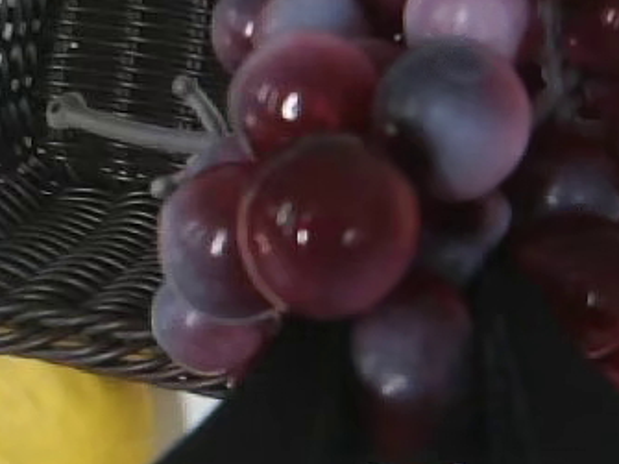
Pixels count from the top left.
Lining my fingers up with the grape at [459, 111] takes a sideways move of 0.4 cm to the right.
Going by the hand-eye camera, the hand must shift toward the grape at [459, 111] up.
